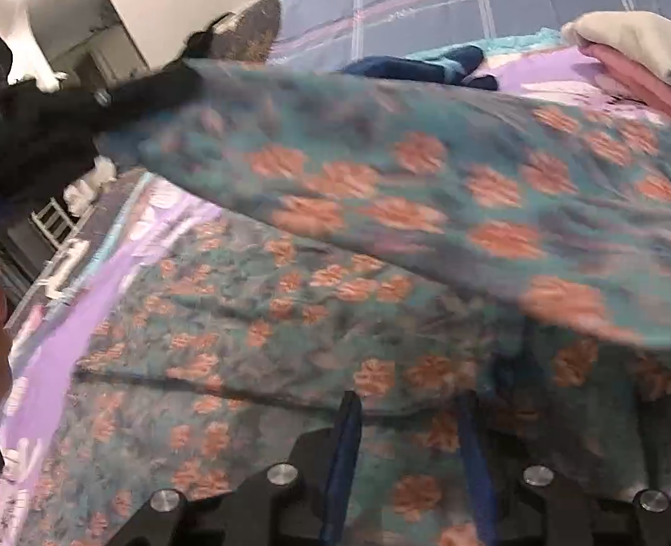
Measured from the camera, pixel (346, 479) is 3.3 inches away.
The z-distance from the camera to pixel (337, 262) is 8.8 inches.
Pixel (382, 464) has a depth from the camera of 4.8 inches.
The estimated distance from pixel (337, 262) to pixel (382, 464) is 4.9 inches.
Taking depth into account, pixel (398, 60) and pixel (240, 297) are 10.3 inches apart.
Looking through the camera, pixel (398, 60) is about 13.1 inches away.
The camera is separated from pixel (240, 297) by 9.9 inches.
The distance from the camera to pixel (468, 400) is 4.0 inches.
